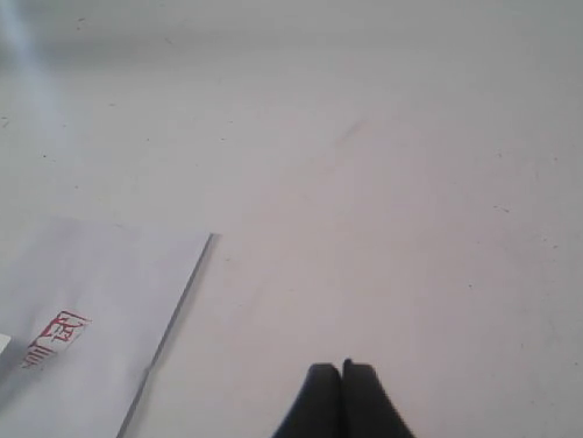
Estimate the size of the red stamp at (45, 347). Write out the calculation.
Real span ~ 3.1 cm
Opposite edges: (26, 367), (78, 316)
Span in the image = sqrt((78 - 26)**2 + (367 - 316)**2) = 73 px
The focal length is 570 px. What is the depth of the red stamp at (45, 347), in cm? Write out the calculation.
Distance from the camera = focal length * real span / span in the image = 570 * 3.1 / 73 = 24.2 cm
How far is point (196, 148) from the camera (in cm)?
38.8
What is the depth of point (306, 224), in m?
0.328
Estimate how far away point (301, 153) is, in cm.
38.6
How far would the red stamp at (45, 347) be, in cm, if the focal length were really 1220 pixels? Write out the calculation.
Distance from the camera = focal length * real span / span in the image = 1220 * 3.1 / 73 = 51.8 cm
